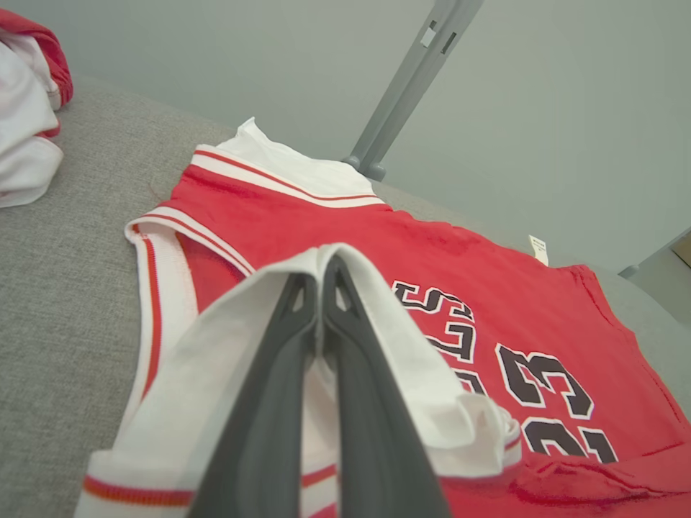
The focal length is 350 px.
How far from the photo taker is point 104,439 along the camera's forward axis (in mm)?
111

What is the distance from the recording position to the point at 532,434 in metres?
0.20

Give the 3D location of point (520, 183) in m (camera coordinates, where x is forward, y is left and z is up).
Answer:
(0.792, -0.378, 0.164)

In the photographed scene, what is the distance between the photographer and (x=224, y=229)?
7.59 inches

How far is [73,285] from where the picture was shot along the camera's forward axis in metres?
0.14

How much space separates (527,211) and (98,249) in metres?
0.89

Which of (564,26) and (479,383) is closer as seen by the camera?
(479,383)

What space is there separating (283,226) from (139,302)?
9.9 centimetres

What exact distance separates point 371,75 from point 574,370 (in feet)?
1.70

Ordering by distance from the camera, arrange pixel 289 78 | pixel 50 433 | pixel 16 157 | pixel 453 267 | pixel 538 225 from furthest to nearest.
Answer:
1. pixel 538 225
2. pixel 289 78
3. pixel 453 267
4. pixel 16 157
5. pixel 50 433

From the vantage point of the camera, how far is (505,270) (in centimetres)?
32.4

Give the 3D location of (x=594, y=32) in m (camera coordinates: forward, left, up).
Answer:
(0.571, -0.398, 0.363)

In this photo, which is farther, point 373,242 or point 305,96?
point 305,96

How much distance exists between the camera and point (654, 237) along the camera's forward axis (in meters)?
1.03

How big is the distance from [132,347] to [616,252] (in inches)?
49.78

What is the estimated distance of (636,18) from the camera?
1.846ft

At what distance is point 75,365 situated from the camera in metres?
0.12

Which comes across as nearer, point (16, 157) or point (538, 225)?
point (16, 157)

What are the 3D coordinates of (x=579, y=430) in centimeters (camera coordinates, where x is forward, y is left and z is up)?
(22.8, -14.3, -10.5)

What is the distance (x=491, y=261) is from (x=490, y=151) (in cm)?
47.8

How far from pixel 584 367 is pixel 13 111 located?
38.9cm

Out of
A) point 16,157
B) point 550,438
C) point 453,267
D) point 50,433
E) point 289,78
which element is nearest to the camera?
point 50,433

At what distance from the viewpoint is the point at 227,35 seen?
19.06 inches
